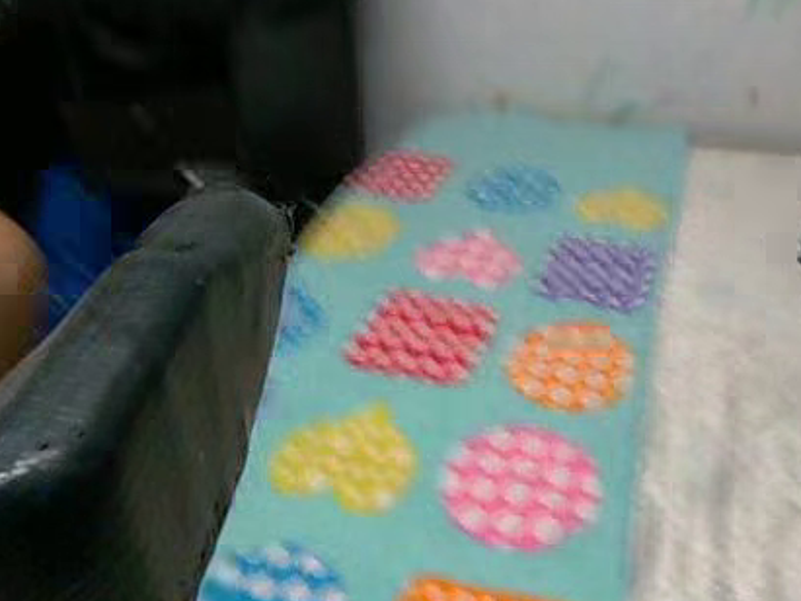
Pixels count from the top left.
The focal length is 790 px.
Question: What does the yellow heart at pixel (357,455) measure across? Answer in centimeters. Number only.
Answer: 11.5

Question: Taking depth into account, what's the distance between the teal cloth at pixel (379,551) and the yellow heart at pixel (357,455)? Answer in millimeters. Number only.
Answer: 101

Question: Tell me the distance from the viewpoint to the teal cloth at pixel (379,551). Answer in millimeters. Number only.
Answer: 588

